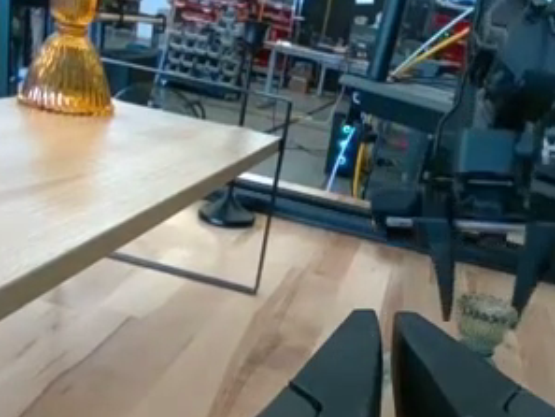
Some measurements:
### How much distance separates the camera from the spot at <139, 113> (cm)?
approx. 51.0 cm

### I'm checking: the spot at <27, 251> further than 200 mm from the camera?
yes

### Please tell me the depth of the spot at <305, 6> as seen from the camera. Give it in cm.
approx. 330.9 cm

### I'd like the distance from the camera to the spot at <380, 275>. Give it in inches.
approx. 25.0 in

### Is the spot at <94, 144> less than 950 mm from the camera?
yes

